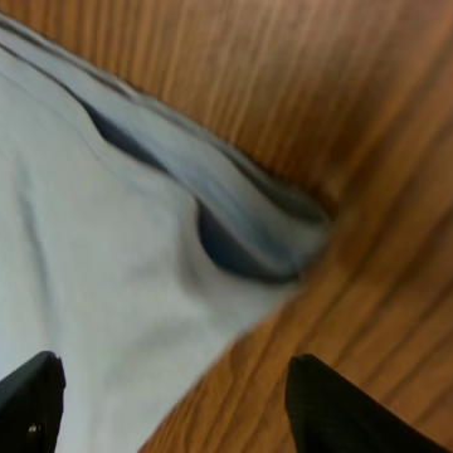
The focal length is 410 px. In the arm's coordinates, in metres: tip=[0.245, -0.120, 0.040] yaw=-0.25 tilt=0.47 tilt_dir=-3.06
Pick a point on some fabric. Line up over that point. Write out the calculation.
Fabric: at (19, 218)
Where the gripper would land: (242, 255)
Offset right in the image ≈ -0.102 m
Offset up in the image ≈ -0.015 m (as if seen from straight overhead; perspective puts the point's pixel above the landing spot)
Image right, in the arm's axes = (cos(yaw), sin(yaw)) = (cos(-0.25), sin(-0.25)) = (0.969, -0.247)
Image up, in the arm's axes = (-sin(yaw), cos(yaw)) = (0.247, 0.969)
Move = offset right · image right + offset up · image up = -0.102 · (0.969, -0.247) + (-0.015) · (0.247, 0.969) = (-0.103, 0.011) m
Target = tip + move = (0.245, -0.120) + (-0.103, 0.011) = (0.142, -0.109) m
Length of the move = √((-0.103)² + 0.011²) = 0.104 m
Lined up before the move (within 0.02 m)? 0.104 ≥ 0.02, so no
